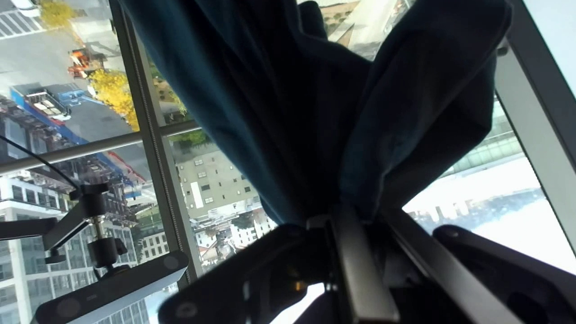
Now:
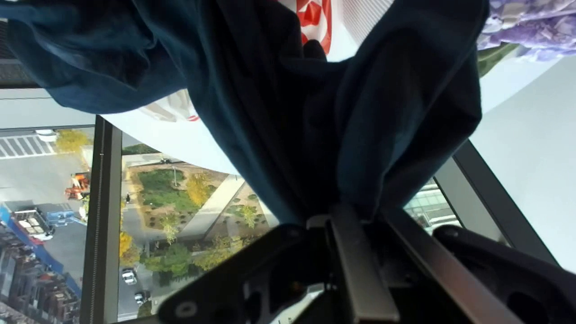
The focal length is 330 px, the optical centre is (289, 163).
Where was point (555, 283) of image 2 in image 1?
on the gripper
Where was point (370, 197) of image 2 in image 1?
on the gripper
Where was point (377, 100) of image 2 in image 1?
moved
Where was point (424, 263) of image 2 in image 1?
on the gripper
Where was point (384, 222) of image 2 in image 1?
on the gripper
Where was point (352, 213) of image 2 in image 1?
on the gripper
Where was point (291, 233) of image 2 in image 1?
on the gripper
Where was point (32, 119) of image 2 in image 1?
out of view
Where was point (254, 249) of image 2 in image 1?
on the gripper
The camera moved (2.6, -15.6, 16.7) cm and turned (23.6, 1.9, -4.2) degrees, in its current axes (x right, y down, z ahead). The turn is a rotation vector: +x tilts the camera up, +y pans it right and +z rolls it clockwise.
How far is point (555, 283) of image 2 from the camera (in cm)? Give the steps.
Same point in image 1: it moves with the camera, so can't triangulate
Estimated depth ~ 9.5 cm
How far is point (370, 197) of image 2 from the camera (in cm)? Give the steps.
Same point in image 1: it moves with the camera, so can't triangulate
Estimated depth ~ 13.1 cm
